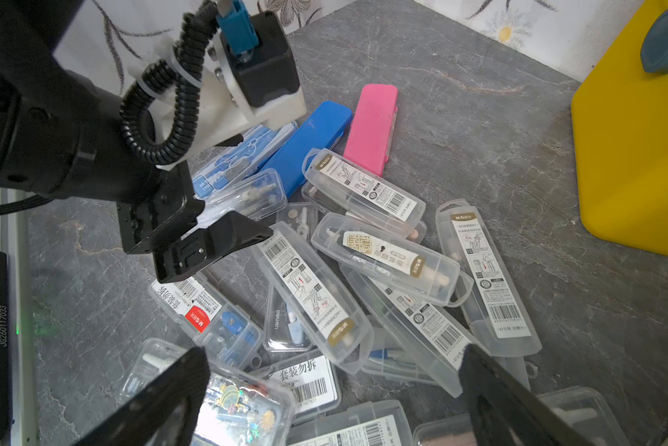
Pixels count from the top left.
1. Give the distance from the end effector fingertips to the white label @ <503, 309>. In metres, please. Roughly is fine. Number only.
0.17
2. Give the distance from the end effector fingertips to the barcode sticker @ <377, 193>. In metres, please. Roughly is fine. Number only.
0.18
